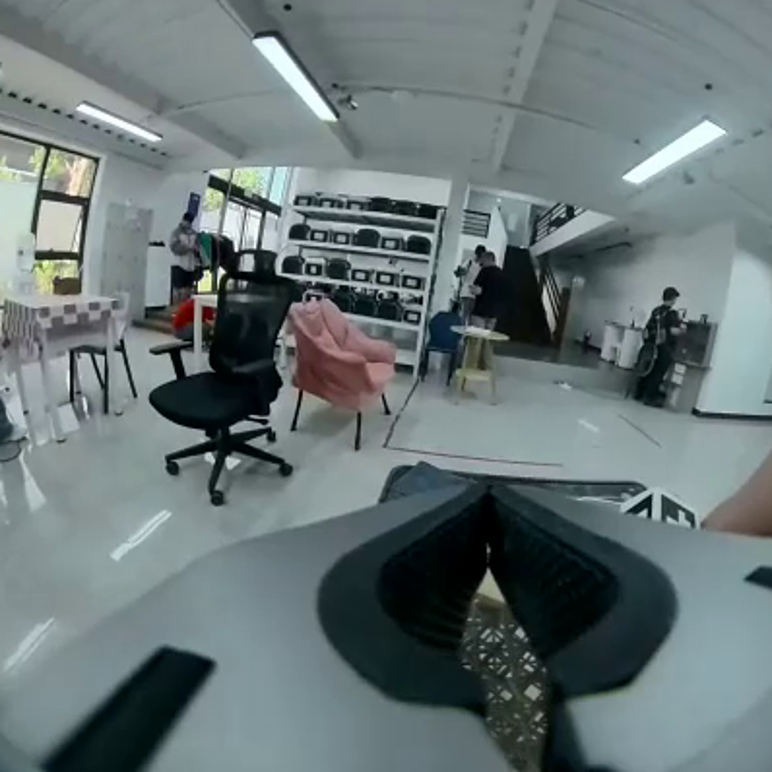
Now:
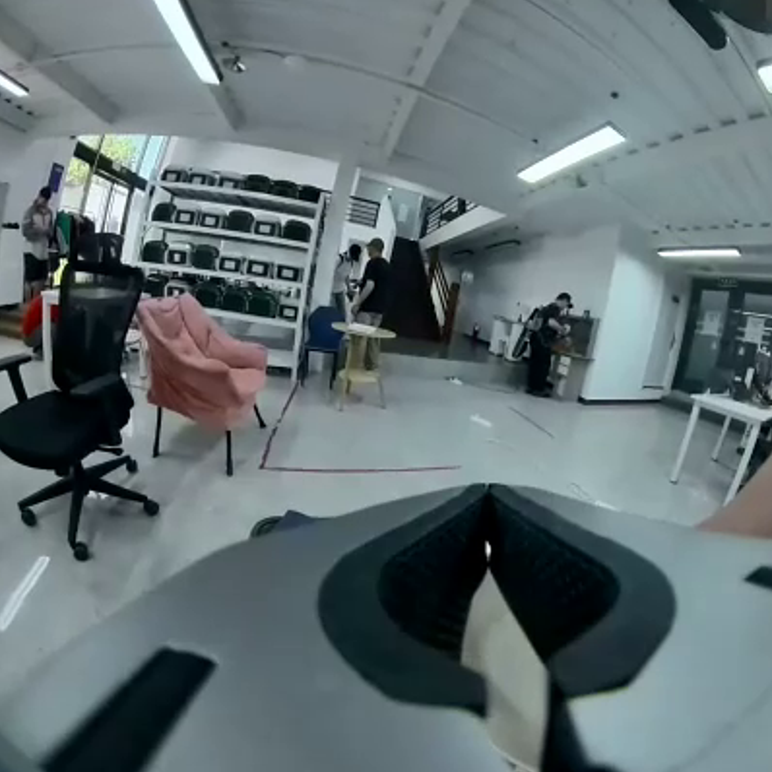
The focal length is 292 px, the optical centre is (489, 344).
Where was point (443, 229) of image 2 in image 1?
[552, 236]
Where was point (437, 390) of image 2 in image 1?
[546, 393]
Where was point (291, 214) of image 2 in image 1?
[413, 230]
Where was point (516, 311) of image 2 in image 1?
[629, 316]
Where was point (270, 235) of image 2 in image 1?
[395, 249]
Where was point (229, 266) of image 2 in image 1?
[360, 277]
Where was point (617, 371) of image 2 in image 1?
[736, 382]
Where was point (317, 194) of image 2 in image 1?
[434, 211]
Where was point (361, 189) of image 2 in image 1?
[473, 202]
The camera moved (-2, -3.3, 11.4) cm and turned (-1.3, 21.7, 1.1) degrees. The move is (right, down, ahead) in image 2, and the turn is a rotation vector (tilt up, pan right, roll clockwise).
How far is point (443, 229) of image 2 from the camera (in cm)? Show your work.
Same point in image 1: (552, 236)
Lens distortion: small
Corrected for the turn = (552, 236) rotated by (1.3, -21.7, -1.1) degrees = (438, 229)
Disparity in x = 438 - 443 = -5 px, too small to triangulate
Depth ≈ 555.9 cm
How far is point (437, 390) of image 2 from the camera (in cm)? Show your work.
Same point in image 1: (546, 393)
Lens distortion: small
Corrected for the turn = (546, 393) rotated by (1.3, -21.7, -1.1) degrees = (435, 386)
Disparity in y = 386 - 390 = -4 px, too small to triangulate
Depth ≈ 363.7 cm
